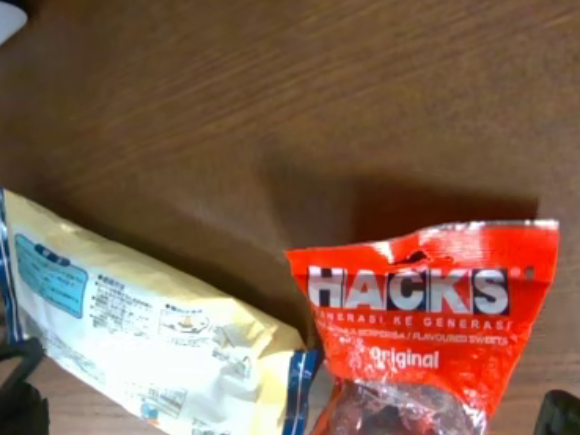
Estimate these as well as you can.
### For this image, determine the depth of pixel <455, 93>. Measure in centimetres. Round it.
It's 22 cm away.

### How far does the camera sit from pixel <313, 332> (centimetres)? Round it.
Around 29 cm.

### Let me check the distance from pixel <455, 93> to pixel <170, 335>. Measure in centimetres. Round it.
The distance is about 20 cm.

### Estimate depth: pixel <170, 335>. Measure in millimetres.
Somewhere near 296 mm.

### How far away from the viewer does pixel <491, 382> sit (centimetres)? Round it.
Around 21 cm.

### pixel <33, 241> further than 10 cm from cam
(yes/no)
Yes

